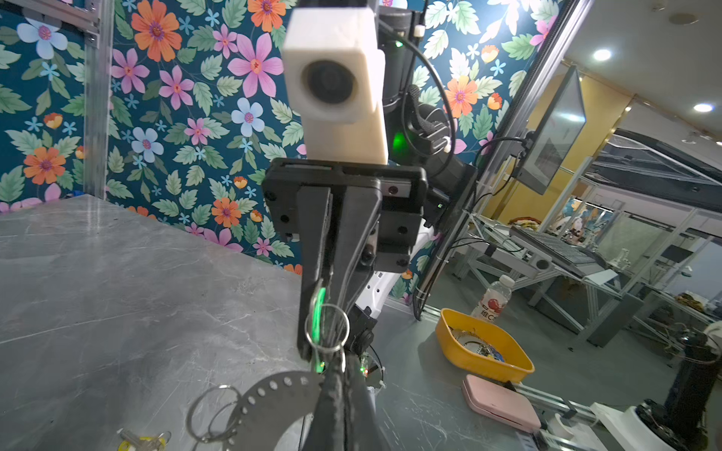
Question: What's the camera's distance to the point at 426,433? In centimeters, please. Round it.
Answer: 47 cm

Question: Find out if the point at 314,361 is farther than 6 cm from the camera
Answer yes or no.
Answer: Yes

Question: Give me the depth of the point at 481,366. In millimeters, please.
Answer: 628 mm

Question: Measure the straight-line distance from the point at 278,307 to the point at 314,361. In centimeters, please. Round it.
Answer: 53 cm

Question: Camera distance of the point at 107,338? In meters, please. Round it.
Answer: 0.40 m

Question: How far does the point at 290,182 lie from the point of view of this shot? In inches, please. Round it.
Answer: 6 in

